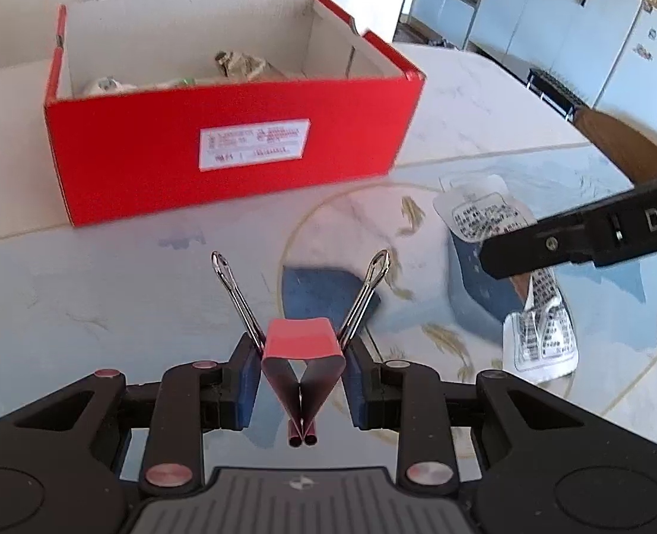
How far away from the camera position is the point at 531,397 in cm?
8.3

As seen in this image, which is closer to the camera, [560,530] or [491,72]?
[560,530]

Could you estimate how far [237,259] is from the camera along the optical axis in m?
0.303

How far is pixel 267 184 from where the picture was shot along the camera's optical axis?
34.2 centimetres

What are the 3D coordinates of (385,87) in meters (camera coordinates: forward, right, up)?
(0.305, 0.044, 0.132)

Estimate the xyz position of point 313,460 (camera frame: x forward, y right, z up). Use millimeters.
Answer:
(226, -7, -107)

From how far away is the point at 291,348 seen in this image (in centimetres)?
12.3

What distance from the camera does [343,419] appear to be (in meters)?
0.246

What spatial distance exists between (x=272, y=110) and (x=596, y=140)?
597 mm

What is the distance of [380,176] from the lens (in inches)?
15.61

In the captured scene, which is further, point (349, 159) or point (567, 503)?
point (349, 159)

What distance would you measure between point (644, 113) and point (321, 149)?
2230 mm

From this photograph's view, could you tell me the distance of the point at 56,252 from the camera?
0.269 metres

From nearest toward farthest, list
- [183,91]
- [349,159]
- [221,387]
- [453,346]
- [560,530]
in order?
[560,530] → [221,387] → [183,91] → [453,346] → [349,159]

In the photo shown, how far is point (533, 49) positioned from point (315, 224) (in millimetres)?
2533

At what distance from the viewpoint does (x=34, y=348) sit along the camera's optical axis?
223 millimetres

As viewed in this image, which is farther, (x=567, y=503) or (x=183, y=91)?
(x=183, y=91)

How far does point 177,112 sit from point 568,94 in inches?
91.73

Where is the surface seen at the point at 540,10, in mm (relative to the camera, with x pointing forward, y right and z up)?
(2018, 1270, 1443)

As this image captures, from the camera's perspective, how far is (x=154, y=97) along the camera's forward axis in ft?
0.761

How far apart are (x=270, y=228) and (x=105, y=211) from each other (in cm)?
12.5

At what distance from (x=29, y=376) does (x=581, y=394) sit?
377mm

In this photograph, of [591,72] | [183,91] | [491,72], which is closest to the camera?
[183,91]
